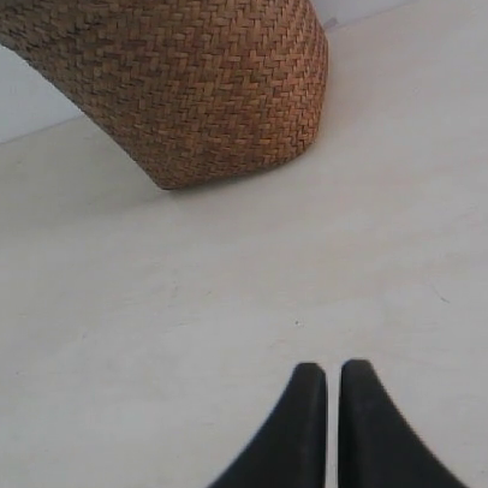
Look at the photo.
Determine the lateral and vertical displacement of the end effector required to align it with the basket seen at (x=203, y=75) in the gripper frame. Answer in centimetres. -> Left by 8.7 cm, up by 3.9 cm.
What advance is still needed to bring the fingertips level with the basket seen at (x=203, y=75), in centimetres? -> 33.4 cm.
